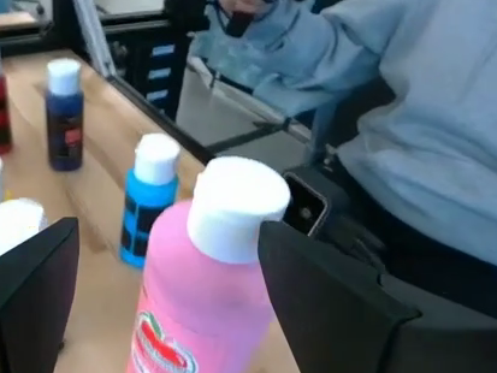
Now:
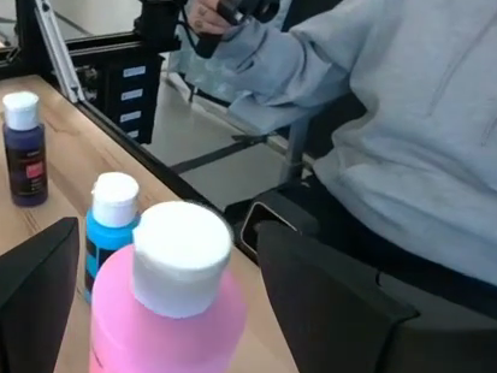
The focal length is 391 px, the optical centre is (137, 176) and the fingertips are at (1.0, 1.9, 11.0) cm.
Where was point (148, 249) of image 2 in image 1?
[208, 198]
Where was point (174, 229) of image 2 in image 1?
[233, 181]
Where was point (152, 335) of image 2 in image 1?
[201, 275]
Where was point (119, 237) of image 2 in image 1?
[160, 196]
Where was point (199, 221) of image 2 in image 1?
[257, 175]
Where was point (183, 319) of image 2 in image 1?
[231, 265]
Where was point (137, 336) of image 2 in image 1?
[188, 274]
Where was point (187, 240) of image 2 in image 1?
[246, 190]
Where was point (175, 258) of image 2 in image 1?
[233, 205]
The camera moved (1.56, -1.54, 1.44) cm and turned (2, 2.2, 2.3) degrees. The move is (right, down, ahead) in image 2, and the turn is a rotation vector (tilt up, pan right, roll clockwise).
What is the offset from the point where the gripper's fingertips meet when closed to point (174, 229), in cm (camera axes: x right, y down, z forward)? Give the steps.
Same point in image 1: (233, 181)
Lens distortion: small
Corrected for the turn = (233, 181) rotated by (-2, -2.2, -2.3) degrees = (218, 191)
Disparity in x = 218 - 174 = 44 px
Pixels from centre = 218 - 137 = 81 px
Depth = (focal length * move right - pixels from centre * move ahead) / disparity = (391 * 1.56 - 81 * 1.44) / 44 = (609.96 - 116.64) / 44 = 493.32 / 44 = 11.2 cm
Right of the camera = (x - centre x) * depth / focal length = (174 - 137) * 11.2 / 391 = 1.1 cm
Down from the camera = (y - centre y) * depth / focal length = (229 - 176) * 11.2 / 391 = 1.5 cm
Offset = (right, down, depth) - fingertips = (1.1, 1.5, 11.2) - (1.0, 1.9, 11.0) = (0.1, -0.4, 0.2) cm
Between the fingers? yes
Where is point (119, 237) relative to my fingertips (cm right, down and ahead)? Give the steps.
Same point in image 1: (160, 196)
Lens distortion: small
Corrected for the turn = (160, 196) rotated by (-2, -2.2, -2.3) degrees = (146, 209)
Disparity in y = 209 - 237 = -28 px
Pixels from centre = 209 - 176 = 33 px
Depth = (focal length * move down - pixels from centre * move ahead) / disparity = (391 * (-1.54) - 33 * 1.44) / (-28) = (-602.14 - 47.52) / (-28) = -649.66 / (-28) = 23.2 cm
Right of the camera = (x - centre x) * depth / focal length = (119 - 137) * 23.2 / 391 = -1.1 cm
Down from the camera = (y - centre y) * depth / focal length = (237 - 176) * 23.2 / 391 = 3.6 cm
Offset = (right, down, depth) - fingertips = (-1.1, 3.6, 23.2) - (1.0, 1.9, 11.0) = (-2.1, 1.7, 12.2) cm
Between the fingers? no
